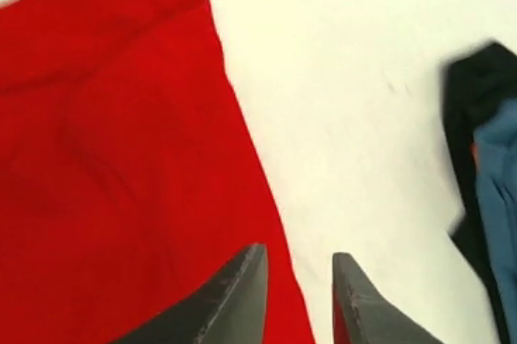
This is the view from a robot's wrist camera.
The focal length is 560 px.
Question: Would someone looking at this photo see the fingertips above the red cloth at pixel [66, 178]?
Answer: No.

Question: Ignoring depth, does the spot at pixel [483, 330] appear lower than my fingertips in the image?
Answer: Yes.

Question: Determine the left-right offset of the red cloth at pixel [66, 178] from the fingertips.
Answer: 4.6 inches to the left or so.

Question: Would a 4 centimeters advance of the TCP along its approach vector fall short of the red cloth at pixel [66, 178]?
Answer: Yes

